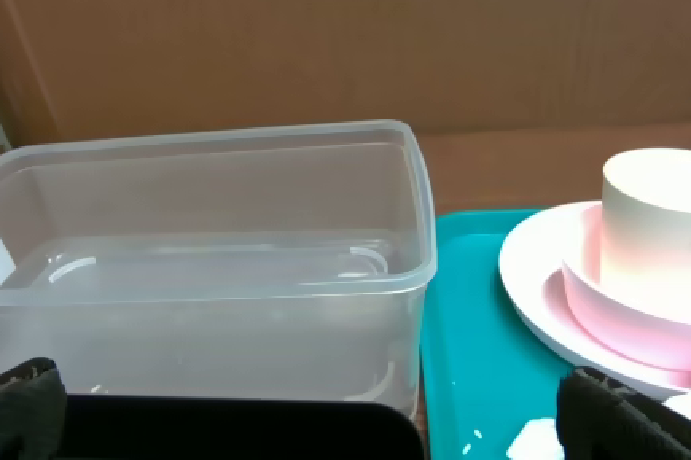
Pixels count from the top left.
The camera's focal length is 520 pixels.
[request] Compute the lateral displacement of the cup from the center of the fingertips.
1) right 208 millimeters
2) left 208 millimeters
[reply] 1
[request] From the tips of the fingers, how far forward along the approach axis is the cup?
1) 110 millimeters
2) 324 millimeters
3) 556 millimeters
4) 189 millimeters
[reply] 4
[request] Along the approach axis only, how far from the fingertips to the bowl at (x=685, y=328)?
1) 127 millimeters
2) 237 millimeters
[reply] 1
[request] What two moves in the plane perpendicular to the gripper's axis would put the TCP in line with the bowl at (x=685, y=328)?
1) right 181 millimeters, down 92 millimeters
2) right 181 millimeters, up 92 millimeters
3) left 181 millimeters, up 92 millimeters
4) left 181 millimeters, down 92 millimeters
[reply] 1
